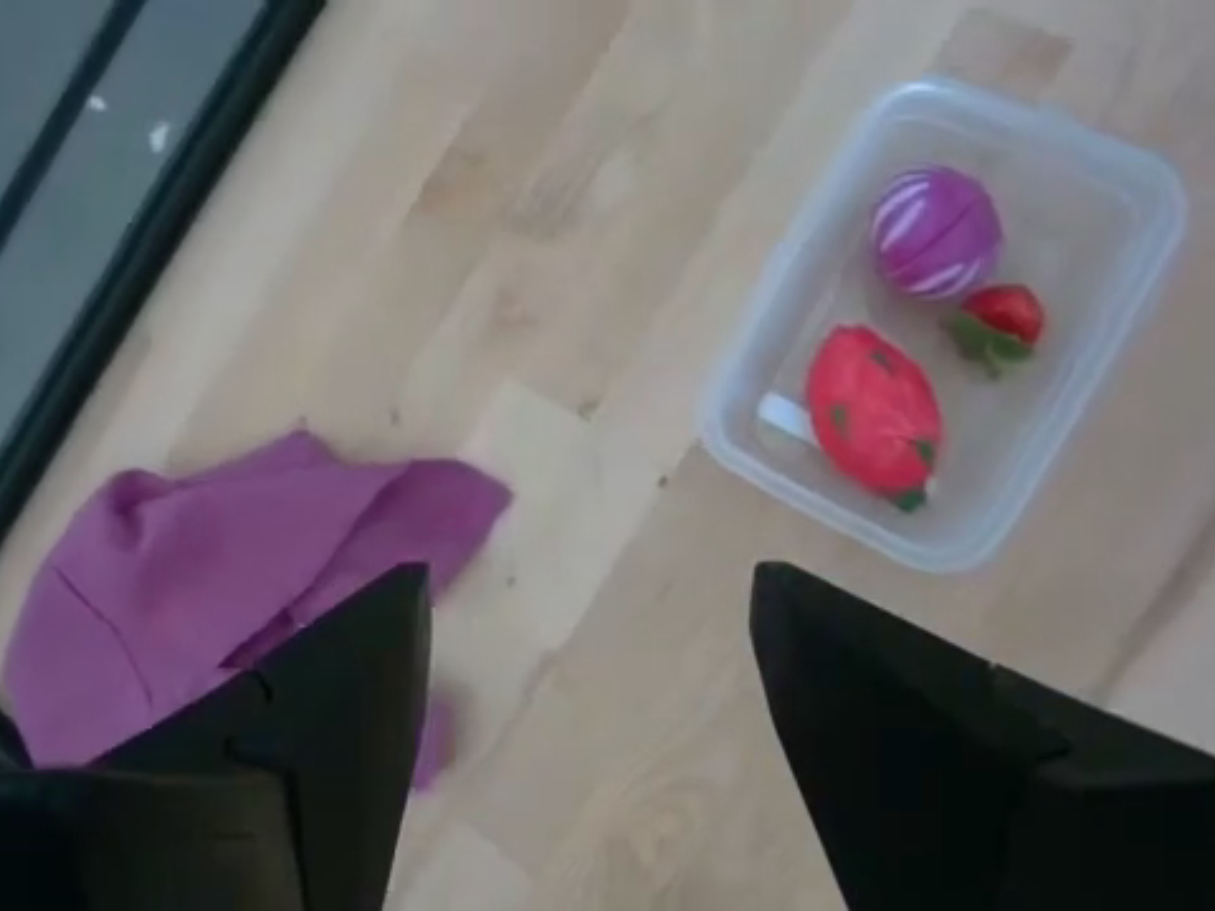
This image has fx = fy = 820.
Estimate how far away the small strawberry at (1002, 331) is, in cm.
32.6
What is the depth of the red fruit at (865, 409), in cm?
31.0
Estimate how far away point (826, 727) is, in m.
0.086
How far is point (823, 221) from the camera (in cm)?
33.6
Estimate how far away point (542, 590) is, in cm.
38.6
